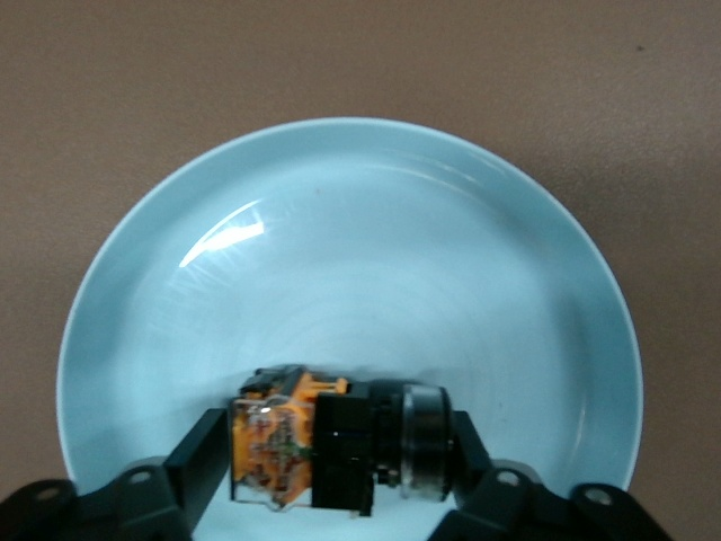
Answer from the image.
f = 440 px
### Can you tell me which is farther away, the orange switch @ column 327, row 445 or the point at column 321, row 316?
point at column 321, row 316

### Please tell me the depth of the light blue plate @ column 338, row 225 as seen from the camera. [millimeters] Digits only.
143

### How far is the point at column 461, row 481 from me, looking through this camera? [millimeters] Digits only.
129

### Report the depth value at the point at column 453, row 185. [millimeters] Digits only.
137

